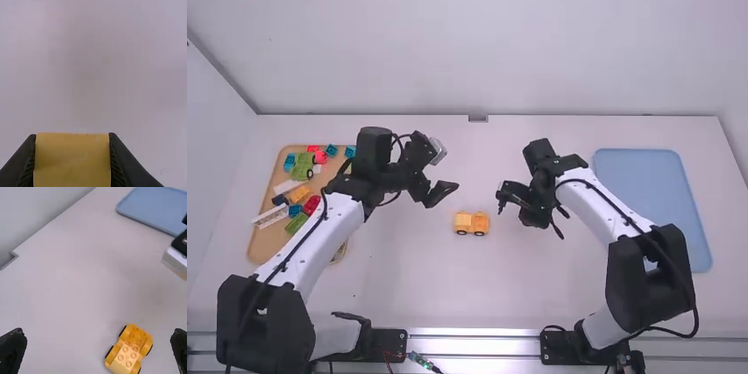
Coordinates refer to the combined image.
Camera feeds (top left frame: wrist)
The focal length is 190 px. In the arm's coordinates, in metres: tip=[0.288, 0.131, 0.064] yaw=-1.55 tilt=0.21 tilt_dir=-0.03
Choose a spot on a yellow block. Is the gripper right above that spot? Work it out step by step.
Yellow block: at (72, 162)
Spot straight below the gripper: (73, 145)
Error right in the image ~ 0.000 m
Error up in the image ~ 0.003 m
Image right, in the arm's axes = (cos(yaw), sin(yaw)) = (cos(-1.55), sin(-1.55)) = (0.021, -1.000)
Image up, in the arm's axes = (-sin(yaw), cos(yaw)) = (1.000, 0.021)
Move = error right * image right + error up * image up = 0.000 * (0.021, -1.000) + 0.003 * (1.000, 0.021) = (0.003, 0.000) m
Target = tip + move = (0.288, 0.131) + (0.003, 0.000) = (0.291, 0.131) m
Distance to move = sqrt(0.003**2 + 0.000**2) = 0.003 m
Lined up (within 0.02 m)? 0.003 < 0.02, so yes
